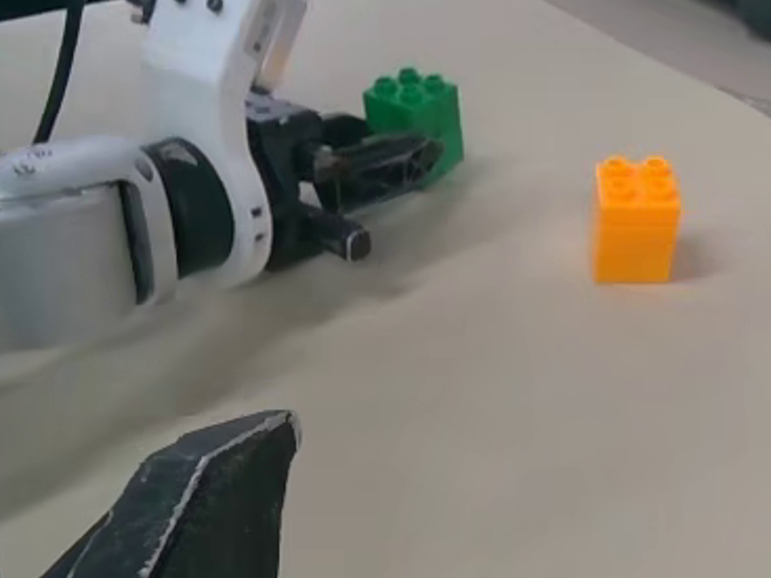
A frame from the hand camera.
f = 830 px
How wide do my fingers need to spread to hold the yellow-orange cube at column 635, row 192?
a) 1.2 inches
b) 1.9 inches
a
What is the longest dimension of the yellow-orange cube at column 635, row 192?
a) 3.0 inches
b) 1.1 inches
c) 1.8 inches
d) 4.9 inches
c
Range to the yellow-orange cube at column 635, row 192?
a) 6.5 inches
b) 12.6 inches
b
